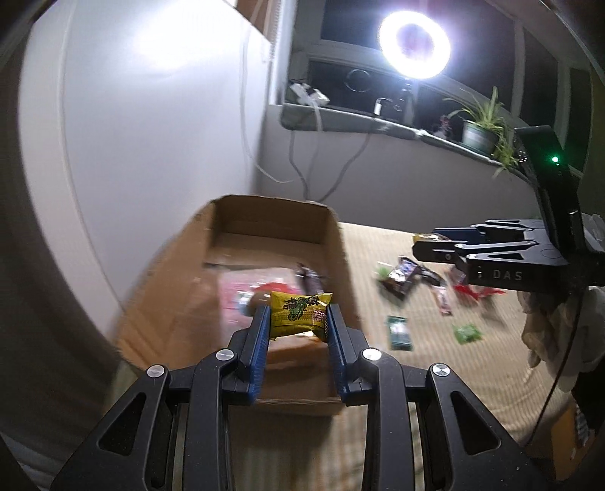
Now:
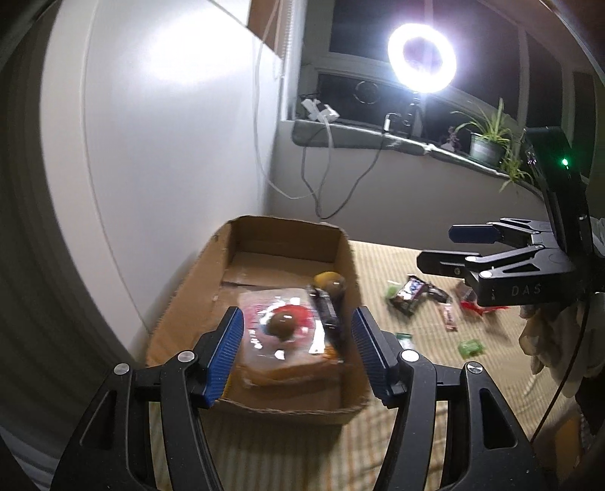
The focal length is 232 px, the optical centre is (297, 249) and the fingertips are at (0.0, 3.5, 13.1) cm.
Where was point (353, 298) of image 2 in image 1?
[342, 279]
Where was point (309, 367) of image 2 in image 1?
[294, 351]
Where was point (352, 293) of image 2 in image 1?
[340, 274]
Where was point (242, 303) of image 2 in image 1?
[223, 283]
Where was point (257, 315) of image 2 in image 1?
[237, 295]
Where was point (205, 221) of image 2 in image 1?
[188, 201]
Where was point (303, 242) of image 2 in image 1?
[289, 221]
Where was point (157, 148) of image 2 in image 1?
[137, 126]
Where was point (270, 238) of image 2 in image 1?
[255, 217]
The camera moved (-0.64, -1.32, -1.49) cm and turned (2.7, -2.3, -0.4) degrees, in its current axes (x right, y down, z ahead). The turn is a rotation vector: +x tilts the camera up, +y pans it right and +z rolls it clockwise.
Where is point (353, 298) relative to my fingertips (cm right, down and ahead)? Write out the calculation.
Match in image 1: (342, 279)
Lens distortion: small
Without the rotation = (342, 279) rotated by (-2.7, 2.3, 0.4) degrees = (352, 291)
Parallax in y = 291 - 298 = -7 px, too small to triangulate
Estimated depth ≈ 23.1 cm
Right of the camera ≈ 5.8 cm
Down from the camera ≈ 5.1 cm
Offset = (right, down, depth) - fingertips = (5.8, 5.1, 23.1) - (0.0, 3.5, 13.1) = (5.8, 1.6, 10.0) cm
If I closed now, would that point be between the fingertips? no
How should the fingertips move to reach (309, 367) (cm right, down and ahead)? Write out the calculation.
Match in image 1: (294, 351)
Lens distortion: small
Without the rotation = (294, 351) rotated by (-2.7, 2.3, 0.4) degrees = (303, 364)
Parallax in x = 303 - 309 = -6 px, too small to triangulate
Estimated depth ≈ 17.1 cm
Right of the camera ≈ 1.0 cm
Down from the camera ≈ 9.6 cm
Offset = (right, down, depth) - fingertips = (1.0, 9.6, 17.1) - (0.0, 3.5, 13.1) = (1.0, 6.1, 4.0) cm
If I closed now, would that point be between the fingertips? no
